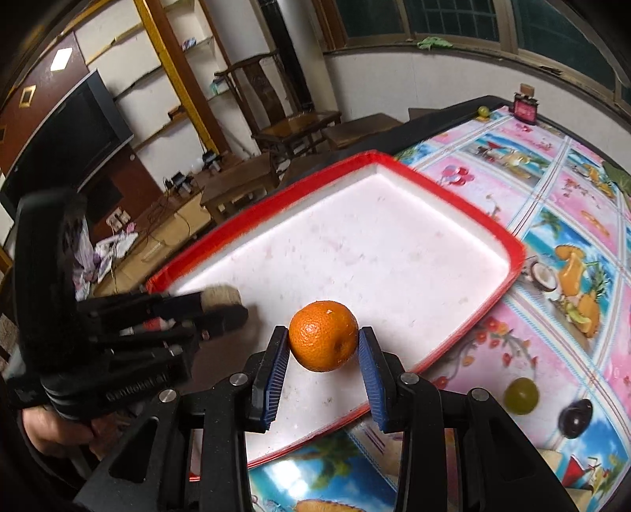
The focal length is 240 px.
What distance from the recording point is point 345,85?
150.8 cm

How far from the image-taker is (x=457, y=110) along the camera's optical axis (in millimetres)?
364

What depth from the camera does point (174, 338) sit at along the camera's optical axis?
109mm

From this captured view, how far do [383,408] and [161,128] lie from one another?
2.046 meters

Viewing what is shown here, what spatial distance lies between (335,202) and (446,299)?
156 millimetres

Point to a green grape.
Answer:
[521,395]

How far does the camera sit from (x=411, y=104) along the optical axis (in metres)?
1.240

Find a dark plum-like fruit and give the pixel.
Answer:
(576, 418)

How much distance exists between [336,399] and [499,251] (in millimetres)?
175

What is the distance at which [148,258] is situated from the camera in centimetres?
139.8

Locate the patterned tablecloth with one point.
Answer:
(552,197)

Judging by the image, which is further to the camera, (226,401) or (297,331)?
(297,331)

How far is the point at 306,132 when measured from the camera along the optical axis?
1191 millimetres

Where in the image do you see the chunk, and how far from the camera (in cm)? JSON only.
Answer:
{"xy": [221, 296], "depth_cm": 17.0}

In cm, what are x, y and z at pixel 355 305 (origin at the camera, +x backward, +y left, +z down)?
(-17.8, -2.5, 2.6)

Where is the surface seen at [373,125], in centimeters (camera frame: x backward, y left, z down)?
(-100.9, -25.1, -70.5)

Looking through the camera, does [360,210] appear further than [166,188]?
No

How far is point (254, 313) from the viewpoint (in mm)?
196

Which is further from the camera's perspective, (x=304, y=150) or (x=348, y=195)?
(x=304, y=150)

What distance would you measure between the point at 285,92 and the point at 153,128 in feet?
3.398

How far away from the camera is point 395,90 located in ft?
4.068
